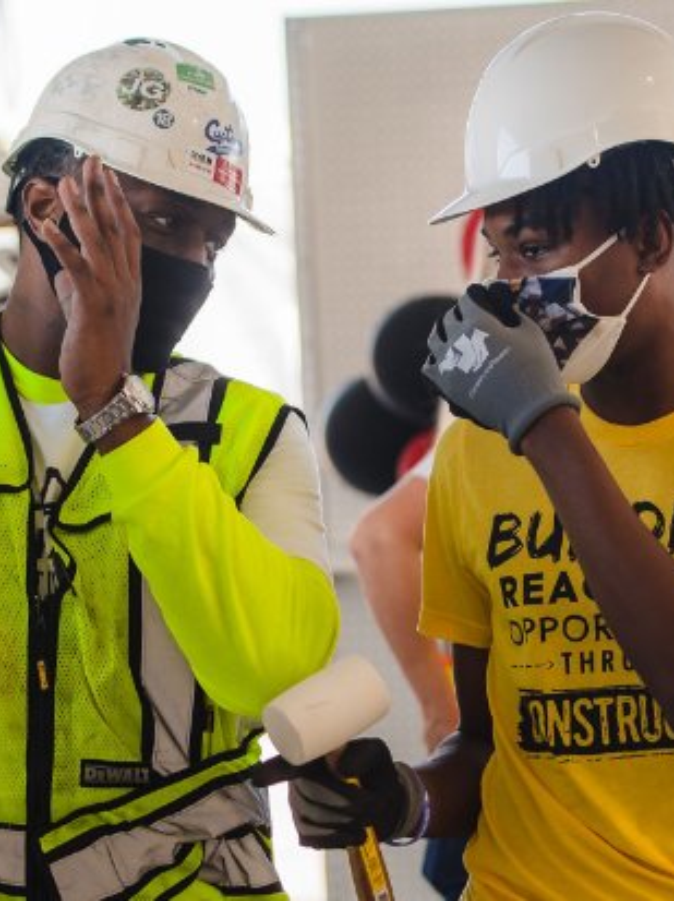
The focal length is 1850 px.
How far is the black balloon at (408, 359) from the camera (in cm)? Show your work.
Opposite edges: (438, 293), (418, 424)
Real span ~ 33.6 cm
Apparent span = sqrt((438 - 418)**2 + (424 - 293)**2) = 133 px
Distance from the camera = focal length * real span / apparent span = 1850 * 33.6 / 133 = 467.4 cm
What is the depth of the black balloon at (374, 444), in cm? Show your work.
Opposite edges: (327, 413), (399, 475)
Real span ~ 24.8 cm
Apparent span = sqrt((399 - 327)**2 + (475 - 413)**2) = 95 px
Distance from the camera = focal length * real span / apparent span = 1850 * 24.8 / 95 = 482.9 cm
